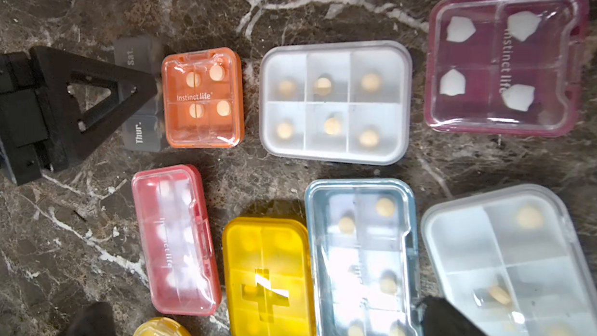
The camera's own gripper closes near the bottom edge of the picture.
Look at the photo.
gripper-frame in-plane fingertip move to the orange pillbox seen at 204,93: Left by 5 centimeters, then up by 0 centimeters
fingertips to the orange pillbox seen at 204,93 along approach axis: 17 centimeters
